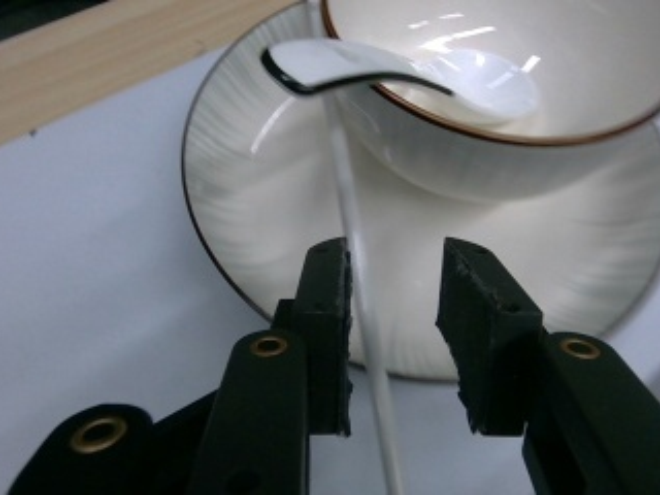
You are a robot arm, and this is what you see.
The spot at (430, 252) is how far from the camera? (Unit: centimeters) Round it. Number only. Answer: 17
So how far is the spot at (522, 394) from the spot at (143, 417)? (Unit: centimeters) Round it. Number only. Answer: 6
Please report the distance between the lens and the spot at (130, 442). (Unit: centimeters) Round it. Number only. Answer: 6
